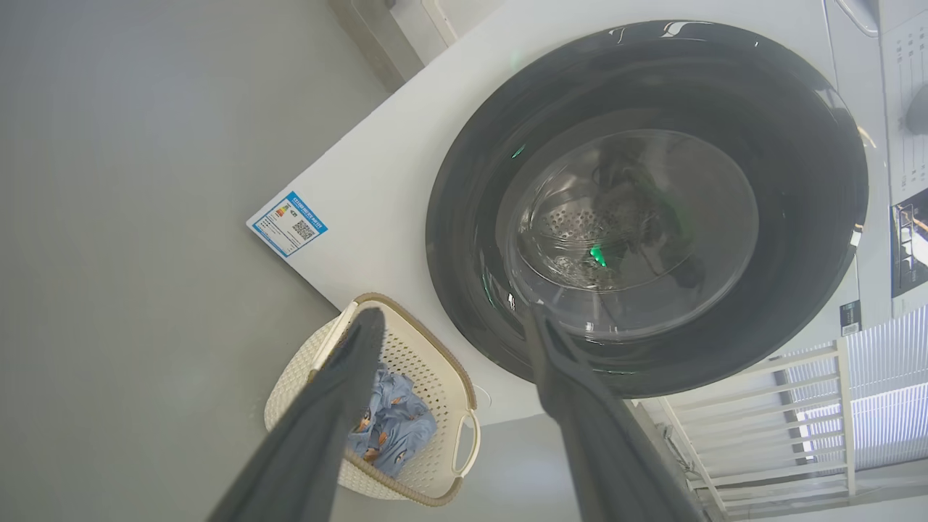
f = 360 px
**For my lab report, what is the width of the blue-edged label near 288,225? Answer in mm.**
66 millimeters.

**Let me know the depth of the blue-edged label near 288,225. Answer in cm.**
50.5 centimeters.

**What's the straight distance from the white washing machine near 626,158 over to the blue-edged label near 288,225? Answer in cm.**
45.1 centimeters.

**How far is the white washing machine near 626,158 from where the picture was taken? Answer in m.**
0.410 meters.

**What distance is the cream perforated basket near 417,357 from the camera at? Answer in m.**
0.617 meters.

